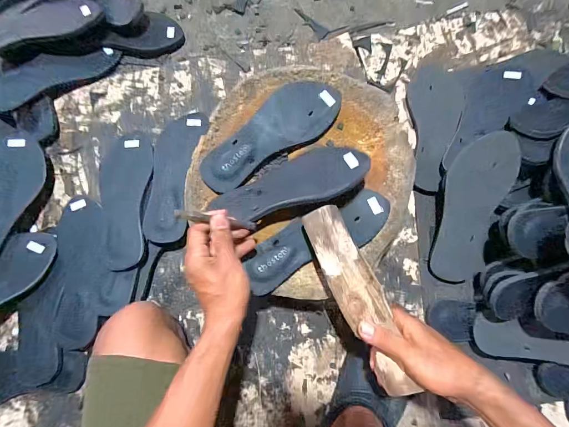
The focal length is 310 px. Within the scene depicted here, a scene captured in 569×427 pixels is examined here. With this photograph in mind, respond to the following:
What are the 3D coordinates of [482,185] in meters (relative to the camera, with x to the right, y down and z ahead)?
(0.301, -0.043, 0.471)

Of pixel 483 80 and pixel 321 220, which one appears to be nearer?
pixel 321 220

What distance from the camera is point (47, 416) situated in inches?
19.55

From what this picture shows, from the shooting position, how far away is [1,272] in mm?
497

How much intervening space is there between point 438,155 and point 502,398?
1.152ft

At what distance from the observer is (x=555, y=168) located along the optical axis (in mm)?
431

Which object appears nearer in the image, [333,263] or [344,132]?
[333,263]

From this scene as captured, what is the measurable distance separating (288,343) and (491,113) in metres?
0.504

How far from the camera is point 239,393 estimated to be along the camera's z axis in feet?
1.641

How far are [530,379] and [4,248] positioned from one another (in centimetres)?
86.4

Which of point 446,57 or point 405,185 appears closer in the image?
point 405,185

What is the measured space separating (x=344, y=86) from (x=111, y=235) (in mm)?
445

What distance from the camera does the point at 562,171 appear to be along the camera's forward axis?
1.393ft

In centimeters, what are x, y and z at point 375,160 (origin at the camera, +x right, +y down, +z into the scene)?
(14.0, -8.2, 47.8)

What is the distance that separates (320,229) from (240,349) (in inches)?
10.18

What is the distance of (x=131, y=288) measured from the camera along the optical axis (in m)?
0.488

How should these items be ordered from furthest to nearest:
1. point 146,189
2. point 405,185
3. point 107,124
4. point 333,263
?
point 107,124 > point 146,189 > point 405,185 > point 333,263

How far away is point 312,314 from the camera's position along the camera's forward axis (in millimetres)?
527

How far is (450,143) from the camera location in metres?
0.512

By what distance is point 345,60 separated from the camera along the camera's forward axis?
22.52 inches

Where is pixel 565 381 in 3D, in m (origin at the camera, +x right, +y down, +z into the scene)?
(0.439, 0.262, 0.483)

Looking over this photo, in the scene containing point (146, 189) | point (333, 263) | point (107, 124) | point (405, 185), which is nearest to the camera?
point (333, 263)

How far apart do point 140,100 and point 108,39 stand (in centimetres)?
12.1
